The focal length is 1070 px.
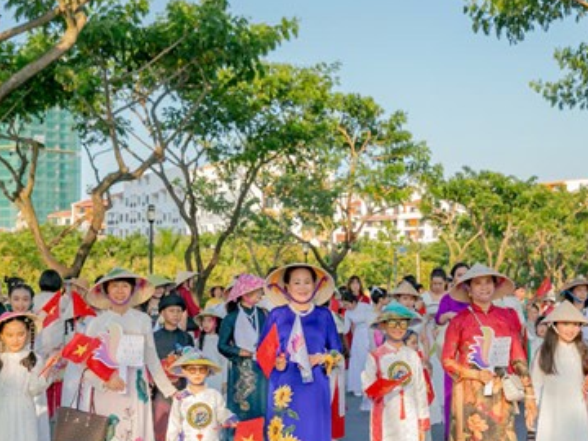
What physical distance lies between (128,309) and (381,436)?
6.82ft

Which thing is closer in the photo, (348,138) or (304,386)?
(304,386)

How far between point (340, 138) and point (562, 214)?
20138 mm

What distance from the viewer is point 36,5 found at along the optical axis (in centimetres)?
1615

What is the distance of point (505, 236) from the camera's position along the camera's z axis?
4837cm

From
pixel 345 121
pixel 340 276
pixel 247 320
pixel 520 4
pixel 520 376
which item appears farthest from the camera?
pixel 340 276

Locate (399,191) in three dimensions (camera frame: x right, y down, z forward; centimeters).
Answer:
(365, -99, 3701)

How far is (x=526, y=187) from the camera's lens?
47305 mm

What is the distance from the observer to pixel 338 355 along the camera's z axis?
24.9 feet

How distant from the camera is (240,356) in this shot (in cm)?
963

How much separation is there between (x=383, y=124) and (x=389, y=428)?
1170 inches

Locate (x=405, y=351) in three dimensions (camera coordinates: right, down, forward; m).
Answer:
(0.82, 0.96, 7.79)

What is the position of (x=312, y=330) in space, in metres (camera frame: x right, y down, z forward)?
(0.13, 0.79, 7.66)

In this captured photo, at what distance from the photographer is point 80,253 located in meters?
20.4

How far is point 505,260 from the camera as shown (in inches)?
2226

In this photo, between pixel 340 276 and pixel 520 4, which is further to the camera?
pixel 340 276

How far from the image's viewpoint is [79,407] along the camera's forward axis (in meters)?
7.78

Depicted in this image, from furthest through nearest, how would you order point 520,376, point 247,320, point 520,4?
point 520,4
point 247,320
point 520,376

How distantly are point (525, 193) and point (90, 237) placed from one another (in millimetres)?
30206

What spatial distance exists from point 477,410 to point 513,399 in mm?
266

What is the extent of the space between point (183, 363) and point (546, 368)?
8.64 ft

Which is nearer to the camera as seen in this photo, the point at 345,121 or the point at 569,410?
the point at 569,410

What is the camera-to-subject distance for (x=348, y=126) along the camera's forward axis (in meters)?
36.7
